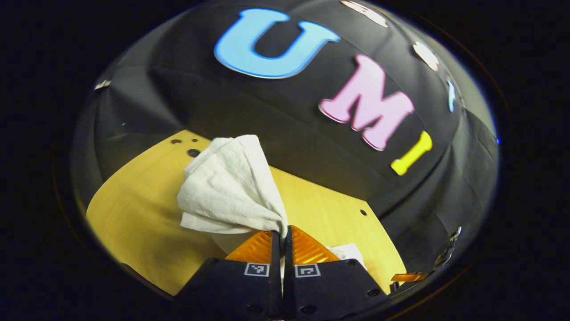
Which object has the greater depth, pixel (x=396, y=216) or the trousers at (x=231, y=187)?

pixel (x=396, y=216)

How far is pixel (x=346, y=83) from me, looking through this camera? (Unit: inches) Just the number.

10.8

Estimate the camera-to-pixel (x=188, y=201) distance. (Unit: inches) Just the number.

4.0

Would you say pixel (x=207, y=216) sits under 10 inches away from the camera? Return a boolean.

true

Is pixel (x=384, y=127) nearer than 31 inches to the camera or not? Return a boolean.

true

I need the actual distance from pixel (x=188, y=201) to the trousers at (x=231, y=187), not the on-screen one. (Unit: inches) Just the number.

1.7

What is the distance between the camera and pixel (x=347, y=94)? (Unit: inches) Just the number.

11.6

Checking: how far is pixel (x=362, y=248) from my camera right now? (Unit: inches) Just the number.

15.8

